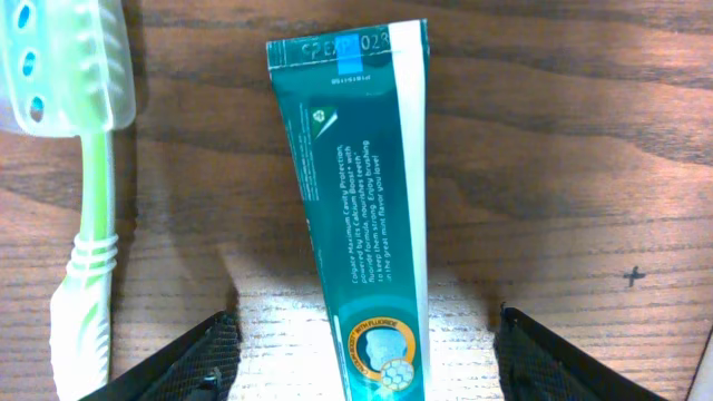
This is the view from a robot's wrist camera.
Q1. Where would the green toothbrush at pixel (89, 212) land, top or bottom, once the image is given a quarter-turn counterclockwise?
Options: bottom | top
A1. bottom

Q2. Which side of the photo is the green toothbrush at pixel (89, 212) on, left or right?
Options: right | left
A2. left

